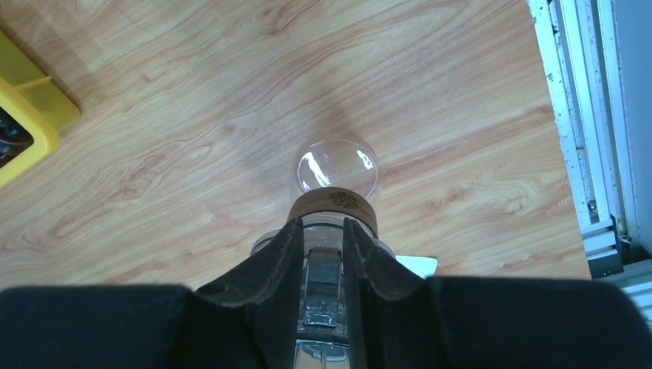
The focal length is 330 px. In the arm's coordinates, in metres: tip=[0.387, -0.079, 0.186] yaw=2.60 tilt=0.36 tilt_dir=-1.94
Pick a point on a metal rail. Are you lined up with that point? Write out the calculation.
Metal rail: pixel (584, 154)
Spot straight below the gripper: (330, 109)
Error right in the picture ≈ 0.248 m
Error up in the picture ≈ -0.049 m
Picture right, in the arm's axes = (cos(yaw), sin(yaw)) = (cos(2.60), sin(2.60)) = (-0.857, 0.516)
Picture up, in the arm's axes = (-sin(yaw), cos(yaw)) = (-0.516, -0.857)
Move = error right × picture right + error up × picture up = 0.248 × (-0.857, 0.516) + (-0.049) × (-0.516, -0.857) = (-0.187, 0.170) m
Goal = tip + move = (0.387, -0.079) + (-0.187, 0.170) = (0.200, 0.091) m
Distance to move = √((-0.187)² + 0.170²) = 0.253 m
Lined up (within 0.02 m)? 0.253 ≥ 0.02, so no
